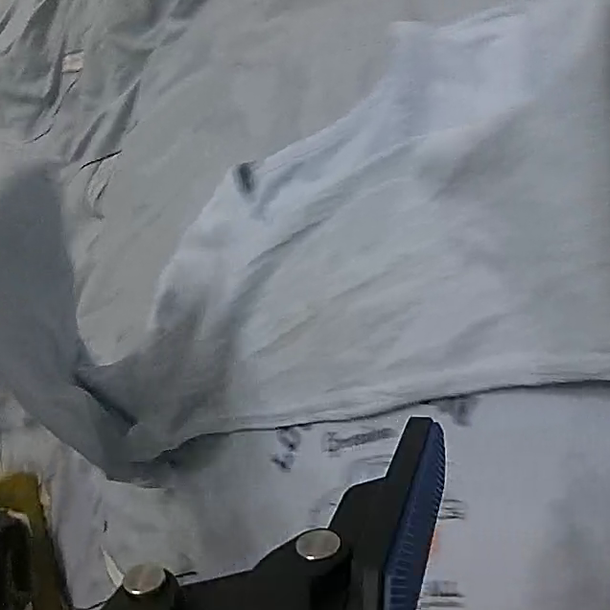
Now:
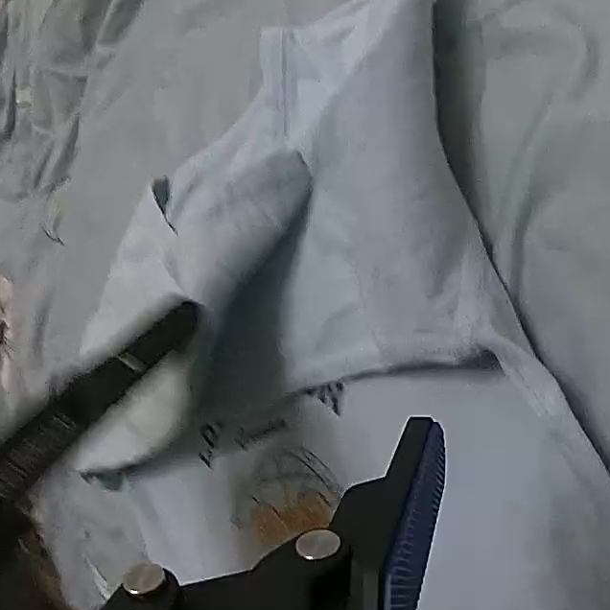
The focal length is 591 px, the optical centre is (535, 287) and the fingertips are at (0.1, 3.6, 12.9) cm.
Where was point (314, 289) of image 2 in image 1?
[448, 297]
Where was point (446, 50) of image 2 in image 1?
out of view
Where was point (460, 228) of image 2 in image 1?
out of view
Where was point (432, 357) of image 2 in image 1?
[609, 376]
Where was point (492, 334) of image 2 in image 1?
out of view
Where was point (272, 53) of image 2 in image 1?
[406, 48]
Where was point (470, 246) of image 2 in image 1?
out of view
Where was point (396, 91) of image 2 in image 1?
[596, 110]
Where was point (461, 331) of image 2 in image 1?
out of view
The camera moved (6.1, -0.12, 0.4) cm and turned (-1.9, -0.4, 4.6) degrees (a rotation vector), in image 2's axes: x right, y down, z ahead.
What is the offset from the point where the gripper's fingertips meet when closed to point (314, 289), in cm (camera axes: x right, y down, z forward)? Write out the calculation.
Match in image 1: (448, 297)
Lens distortion: too large to triangulate
Depth ≈ 24.4 cm
Right of the camera ≈ -9.6 cm
Down from the camera ≈ 0.1 cm
Offset = (right, down, depth) - fingertips = (-9.6, 0.1, 24.4) - (0.1, 3.6, 12.9) = (-9.7, -3.5, 11.5) cm
Between the fingers? no
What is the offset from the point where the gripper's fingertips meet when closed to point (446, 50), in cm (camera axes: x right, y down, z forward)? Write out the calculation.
Match in image 1: out of view, so can't triangulate
Depth ≈ 22.9 cm
Right of the camera ≈ -3.7 cm
Down from the camera ≈ -9.8 cm
Offset = (right, down, depth) - fingertips = (-3.7, -9.8, 22.9) - (0.1, 3.6, 12.9) = (-3.8, -13.4, 10.0) cm
Between the fingers? no
